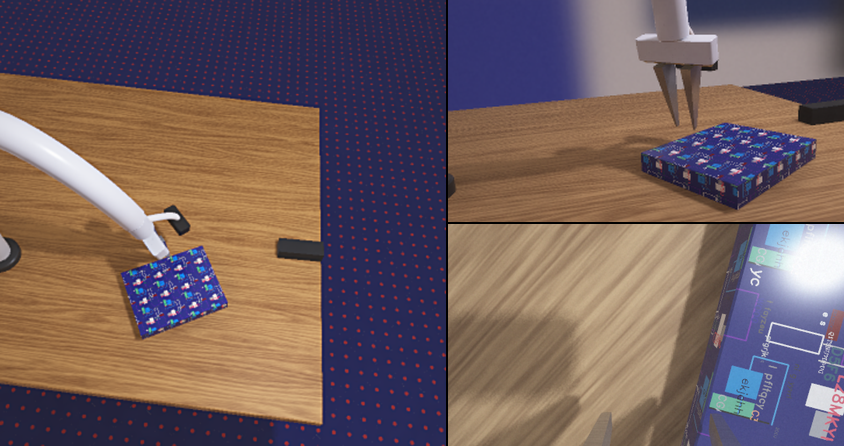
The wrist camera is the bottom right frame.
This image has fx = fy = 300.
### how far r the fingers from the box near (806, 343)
The gap from the gripper tips to the box near (806, 343) is around 2.1in.

